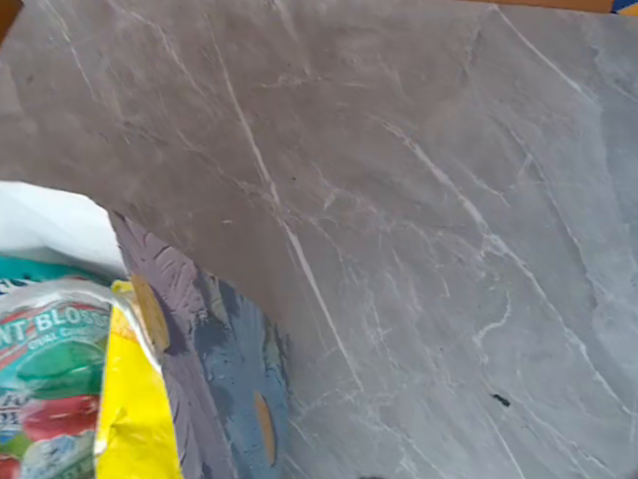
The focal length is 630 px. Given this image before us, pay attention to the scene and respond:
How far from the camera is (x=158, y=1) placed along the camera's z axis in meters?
0.632

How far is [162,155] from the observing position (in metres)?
0.561

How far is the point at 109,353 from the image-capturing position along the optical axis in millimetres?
253

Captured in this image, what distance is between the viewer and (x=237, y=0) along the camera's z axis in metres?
0.610

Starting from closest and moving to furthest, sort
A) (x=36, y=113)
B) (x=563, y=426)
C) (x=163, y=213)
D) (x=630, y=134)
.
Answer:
1. (x=563, y=426)
2. (x=630, y=134)
3. (x=163, y=213)
4. (x=36, y=113)

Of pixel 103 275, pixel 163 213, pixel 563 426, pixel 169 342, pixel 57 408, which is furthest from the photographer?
pixel 163 213

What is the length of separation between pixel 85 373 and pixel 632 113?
1.361ft

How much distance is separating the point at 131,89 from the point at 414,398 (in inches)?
14.69

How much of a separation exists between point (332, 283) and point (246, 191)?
0.351ft

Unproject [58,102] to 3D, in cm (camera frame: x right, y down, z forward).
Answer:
(-27.5, -13.3, 61.0)

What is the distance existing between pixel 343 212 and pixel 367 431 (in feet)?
0.494

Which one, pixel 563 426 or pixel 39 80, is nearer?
pixel 563 426

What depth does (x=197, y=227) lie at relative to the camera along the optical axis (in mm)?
525

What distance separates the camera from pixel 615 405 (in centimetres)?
42.6

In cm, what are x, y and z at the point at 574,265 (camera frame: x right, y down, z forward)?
(16.6, 1.2, 46.0)

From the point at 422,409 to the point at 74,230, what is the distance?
0.844ft

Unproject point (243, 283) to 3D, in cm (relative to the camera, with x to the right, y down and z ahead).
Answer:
(-6.4, 3.0, 50.0)

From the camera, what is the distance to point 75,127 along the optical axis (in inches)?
23.32

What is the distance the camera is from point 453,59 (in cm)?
53.5

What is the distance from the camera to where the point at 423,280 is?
475 millimetres

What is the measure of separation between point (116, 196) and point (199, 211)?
0.284 ft

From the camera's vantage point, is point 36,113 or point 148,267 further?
point 36,113

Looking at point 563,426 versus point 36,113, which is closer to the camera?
point 563,426
